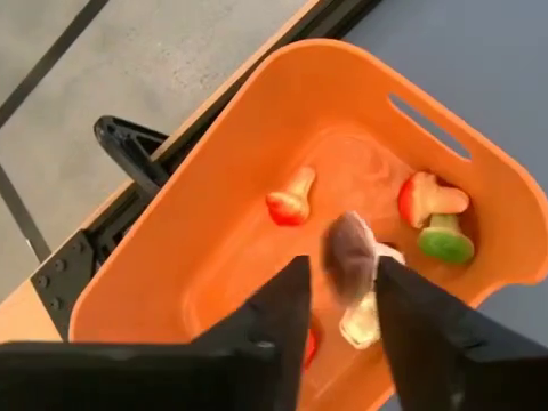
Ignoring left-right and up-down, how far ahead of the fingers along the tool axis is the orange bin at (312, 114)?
about 12.1 centimetres

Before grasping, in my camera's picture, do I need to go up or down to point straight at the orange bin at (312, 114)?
up

